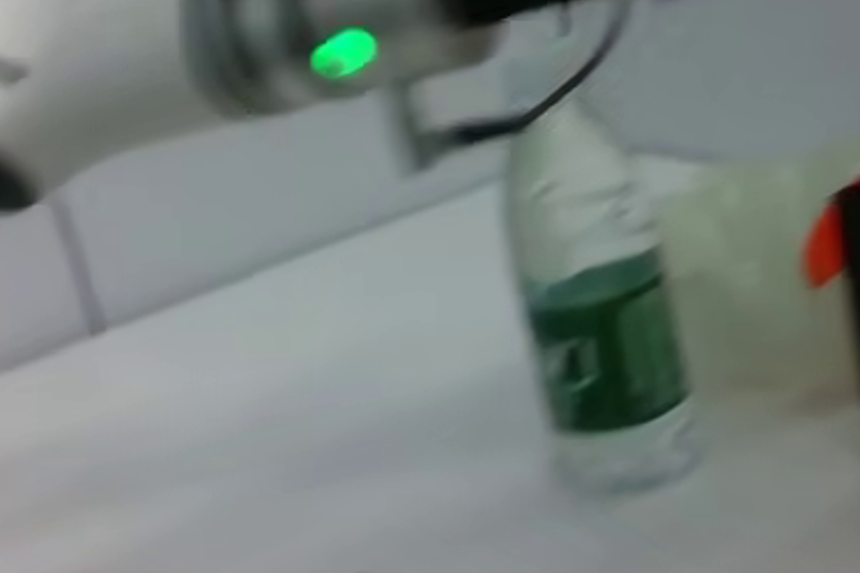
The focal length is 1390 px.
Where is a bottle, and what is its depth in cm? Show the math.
Position in the image: (580, 219)
Opposite edges: (556, 105), (636, 491)
Span in pixels = sqrt((636 - 556)^2 + (491 - 105)^2) = 394 px
Physical span: about 15.8 cm
Depth = focal length * physical span / span in pixels = 1390 * 15.8 / 394 = 55.7 cm
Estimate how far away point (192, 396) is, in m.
0.79
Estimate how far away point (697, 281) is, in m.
0.64
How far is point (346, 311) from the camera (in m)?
0.88
